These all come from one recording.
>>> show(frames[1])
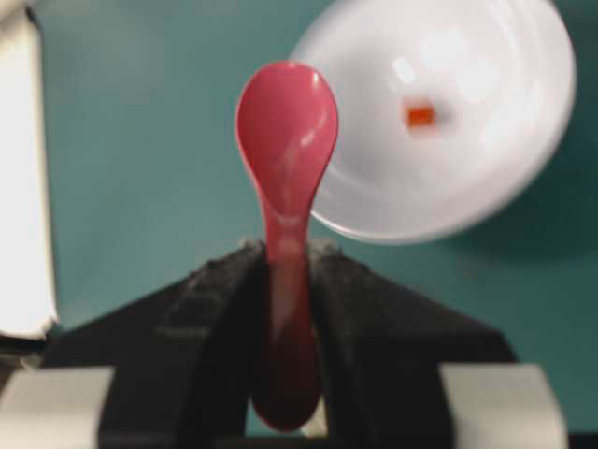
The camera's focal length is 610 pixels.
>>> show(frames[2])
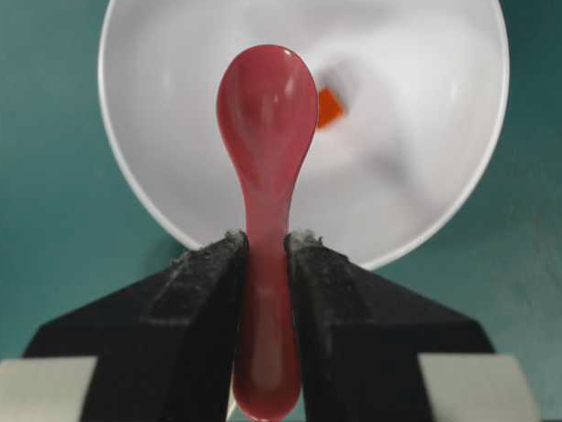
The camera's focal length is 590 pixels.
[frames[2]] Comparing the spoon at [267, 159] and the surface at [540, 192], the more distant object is the surface at [540, 192].
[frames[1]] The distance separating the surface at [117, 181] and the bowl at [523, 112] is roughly 328 millimetres.
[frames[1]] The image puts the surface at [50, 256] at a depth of 517 millimetres.
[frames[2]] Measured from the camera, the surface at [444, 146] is 229 millimetres away.
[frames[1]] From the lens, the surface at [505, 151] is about 319 millimetres away.
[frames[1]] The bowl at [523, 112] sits 317 millimetres from the camera.
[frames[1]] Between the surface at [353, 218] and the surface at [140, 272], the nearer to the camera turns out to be the surface at [353, 218].
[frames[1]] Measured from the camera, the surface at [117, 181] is 506 millimetres away.
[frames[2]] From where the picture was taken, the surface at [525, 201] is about 271 millimetres away.
